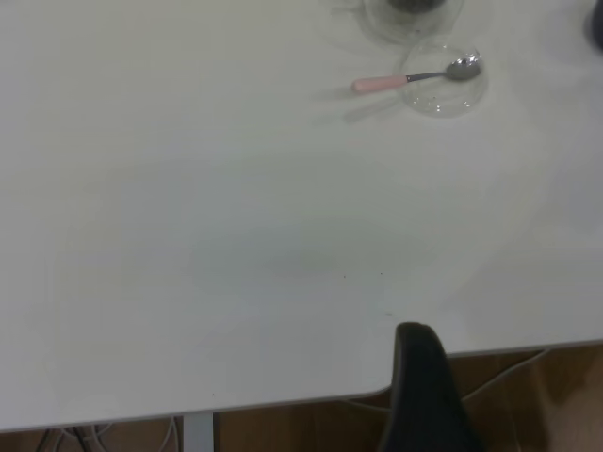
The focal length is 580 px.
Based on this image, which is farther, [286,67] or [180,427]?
[180,427]

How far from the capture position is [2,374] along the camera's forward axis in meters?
0.453

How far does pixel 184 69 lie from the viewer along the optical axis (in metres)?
0.586

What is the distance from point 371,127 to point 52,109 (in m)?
0.309

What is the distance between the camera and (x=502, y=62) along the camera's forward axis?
1.920 feet

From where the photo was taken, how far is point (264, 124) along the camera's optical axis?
555 mm

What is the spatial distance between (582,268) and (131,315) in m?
0.376

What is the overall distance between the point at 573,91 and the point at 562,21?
9.4cm

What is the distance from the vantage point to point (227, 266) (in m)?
0.491

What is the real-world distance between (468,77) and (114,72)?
0.354 metres

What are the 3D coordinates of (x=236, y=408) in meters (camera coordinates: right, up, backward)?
(-0.054, -0.134, -0.441)

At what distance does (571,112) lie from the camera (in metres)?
0.558

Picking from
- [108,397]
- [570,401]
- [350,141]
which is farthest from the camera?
[570,401]

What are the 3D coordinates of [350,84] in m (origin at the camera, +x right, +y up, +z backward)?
(0.042, 0.149, -0.577)

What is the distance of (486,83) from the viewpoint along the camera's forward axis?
0.574 metres

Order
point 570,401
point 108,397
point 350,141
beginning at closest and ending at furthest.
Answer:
point 108,397, point 350,141, point 570,401

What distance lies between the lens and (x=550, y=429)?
1.475m

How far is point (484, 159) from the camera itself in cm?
53.6

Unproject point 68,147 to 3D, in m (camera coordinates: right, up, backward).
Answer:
(-0.224, 0.080, -0.545)

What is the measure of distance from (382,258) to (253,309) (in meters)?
0.117

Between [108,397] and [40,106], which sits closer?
[108,397]

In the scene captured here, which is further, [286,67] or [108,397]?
[286,67]

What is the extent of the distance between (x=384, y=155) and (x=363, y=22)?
0.168 m
